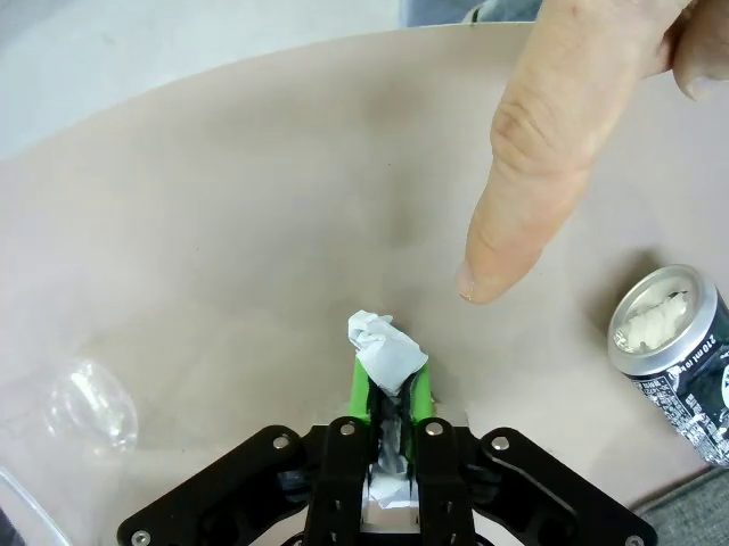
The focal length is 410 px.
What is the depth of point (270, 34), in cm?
13.0
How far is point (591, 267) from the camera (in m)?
0.149
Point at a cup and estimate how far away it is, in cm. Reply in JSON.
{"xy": [80, 413], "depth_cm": 17.3}
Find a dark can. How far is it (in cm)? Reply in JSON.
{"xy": [672, 356], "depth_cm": 11.1}
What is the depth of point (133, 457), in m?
0.178
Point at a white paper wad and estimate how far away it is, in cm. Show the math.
Pixel: (386, 349)
Endpoints: (350, 317), (408, 375)
Span in pixels = √((408 − 350)² + (375 − 317)²) = 82 px
Real span ≈ 3.0 cm
Distance from the camera = focal length × real span ÷ span in pixels = 410 × 3.0 ÷ 82 = 15.0 cm
